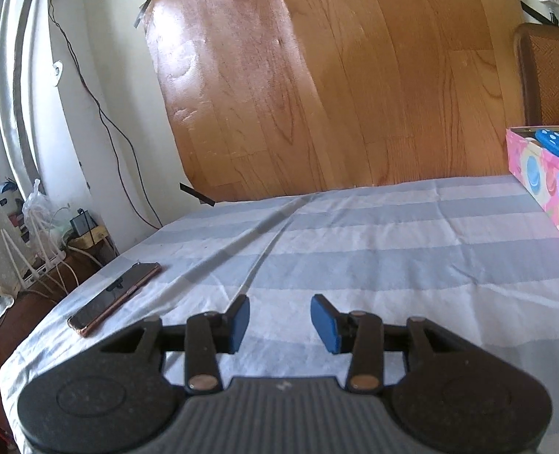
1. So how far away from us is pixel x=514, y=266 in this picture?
Around 15.6 centimetres.
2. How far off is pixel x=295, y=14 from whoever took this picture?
Close to 35.4 centimetres.
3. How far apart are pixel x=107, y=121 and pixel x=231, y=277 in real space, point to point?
Just about 64.0 centimetres.
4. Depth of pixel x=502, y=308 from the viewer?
Looks like 13.1 centimetres.
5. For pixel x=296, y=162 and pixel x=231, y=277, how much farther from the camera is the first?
20.3 centimetres.
